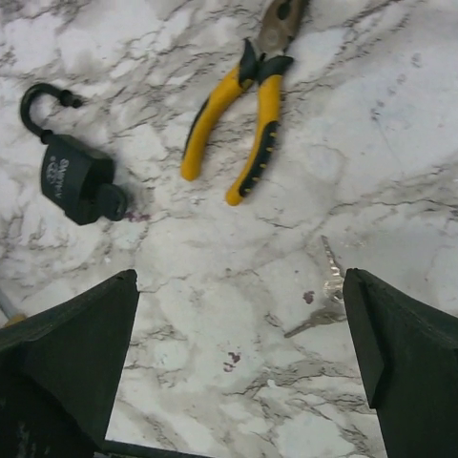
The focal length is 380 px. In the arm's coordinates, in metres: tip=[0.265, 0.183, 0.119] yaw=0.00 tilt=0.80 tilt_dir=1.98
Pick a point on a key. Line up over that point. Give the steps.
Key: at (322, 317)
Going straight down, the gripper lands at: (310, 238)
Offset right in the picture: about 0.008 m
Offset up in the picture: about -0.053 m
Picture right, in the arm's axes = (cos(yaw), sin(yaw)) = (cos(0.00), sin(0.00)) = (1.000, 0.000)
Picture up, in the arm's axes = (-sin(yaw), cos(yaw)) = (0.000, 1.000)
Move = offset right * picture right + offset up * picture up = 0.008 * (1.000, 0.000) + (-0.053) * (0.000, 1.000) = (0.008, -0.053) m
Goal = tip + move = (0.265, 0.183) + (0.008, -0.053) = (0.273, 0.130) m
Distance to move = sqrt(0.008^2 + (-0.053)^2) = 0.054 m
Lined up before moving (within 0.02 m)? 0.054 >= 0.02, so no
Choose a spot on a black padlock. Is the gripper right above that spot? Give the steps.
Black padlock: at (73, 176)
Going straight down, the gripper lands at: (310, 238)
Offset right in the picture: about -0.166 m
Offset up in the picture: about 0.043 m
Picture right, in the arm's axes = (cos(yaw), sin(yaw)) = (cos(0.00), sin(0.00)) = (1.000, 0.000)
Picture up, in the arm's axes = (-sin(yaw), cos(yaw)) = (0.000, 1.000)
Move = offset right * picture right + offset up * picture up = -0.166 * (1.000, 0.000) + 0.043 * (0.000, 1.000) = (-0.166, 0.043) m
Goal = tip + move = (0.265, 0.183) + (-0.166, 0.043) = (0.099, 0.226) m
Distance to move = sqrt((-0.166)^2 + 0.043^2) = 0.171 m
Lined up (within 0.02 m)? 0.171 >= 0.02, so no
